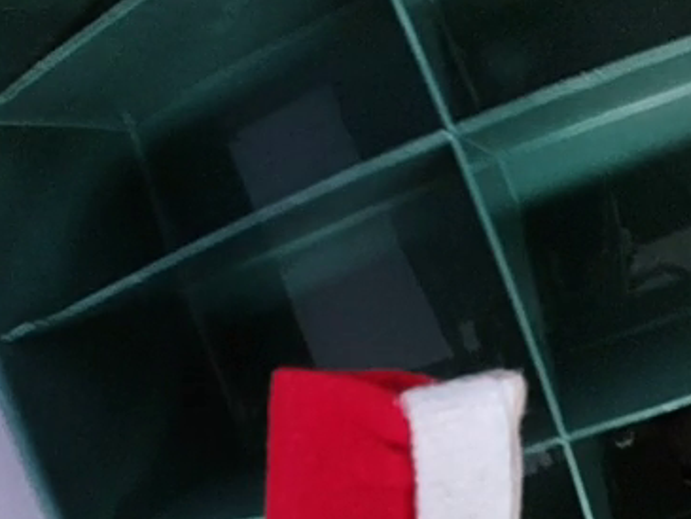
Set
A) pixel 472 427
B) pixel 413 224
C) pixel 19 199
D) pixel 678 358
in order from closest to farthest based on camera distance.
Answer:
pixel 472 427, pixel 678 358, pixel 19 199, pixel 413 224

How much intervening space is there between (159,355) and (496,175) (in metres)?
0.113

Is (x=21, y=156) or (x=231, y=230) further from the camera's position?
(x=21, y=156)

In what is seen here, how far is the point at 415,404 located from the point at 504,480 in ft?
0.047

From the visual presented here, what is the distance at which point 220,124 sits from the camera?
0.205 meters

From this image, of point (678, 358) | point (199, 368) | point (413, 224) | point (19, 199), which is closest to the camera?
point (678, 358)

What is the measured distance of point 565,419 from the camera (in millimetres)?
118

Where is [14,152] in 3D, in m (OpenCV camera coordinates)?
(-0.093, -0.031, 0.166)

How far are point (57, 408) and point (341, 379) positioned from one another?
0.347ft

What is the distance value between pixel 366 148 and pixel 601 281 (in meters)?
0.077

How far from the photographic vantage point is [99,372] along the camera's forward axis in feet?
0.552

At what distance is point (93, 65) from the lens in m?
0.161

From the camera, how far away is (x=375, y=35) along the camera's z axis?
0.185m

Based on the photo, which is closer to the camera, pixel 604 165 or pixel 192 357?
pixel 604 165

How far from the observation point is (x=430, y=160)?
134mm

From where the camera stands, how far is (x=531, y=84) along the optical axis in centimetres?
17.1

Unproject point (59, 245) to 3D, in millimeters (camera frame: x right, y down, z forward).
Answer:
(-80, -5, 172)

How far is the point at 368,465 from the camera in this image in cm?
7.2

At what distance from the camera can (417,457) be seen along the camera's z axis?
6.9 centimetres

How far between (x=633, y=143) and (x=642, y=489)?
0.098 meters

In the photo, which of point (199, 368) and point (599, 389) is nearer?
point (599, 389)

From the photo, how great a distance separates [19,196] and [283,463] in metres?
0.123

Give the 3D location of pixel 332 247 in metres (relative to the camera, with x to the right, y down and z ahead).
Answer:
(-0.004, -0.004, 0.195)
